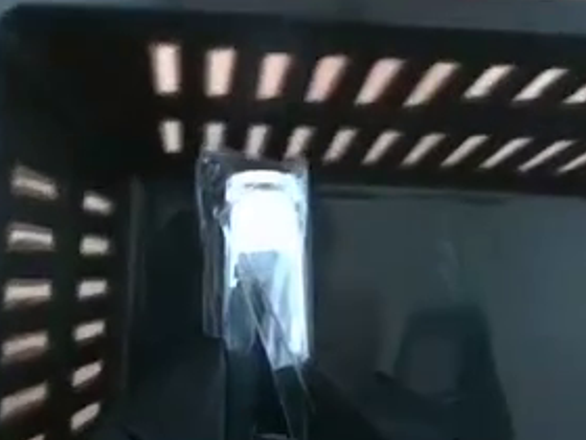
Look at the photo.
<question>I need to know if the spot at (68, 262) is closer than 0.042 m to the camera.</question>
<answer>No</answer>
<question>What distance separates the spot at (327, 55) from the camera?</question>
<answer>0.079 m</answer>
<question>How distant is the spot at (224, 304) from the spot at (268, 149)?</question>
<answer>0.027 m</answer>
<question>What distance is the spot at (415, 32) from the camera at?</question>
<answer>0.075 m</answer>
